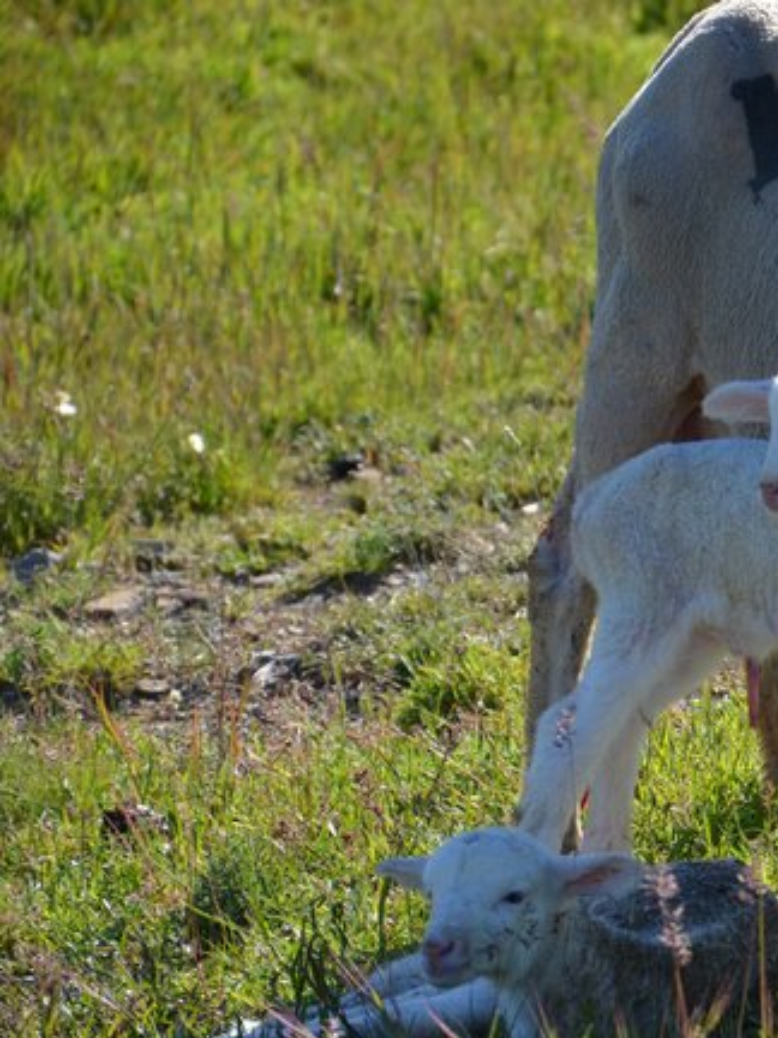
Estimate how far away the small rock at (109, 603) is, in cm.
1675.0
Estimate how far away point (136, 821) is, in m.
12.937
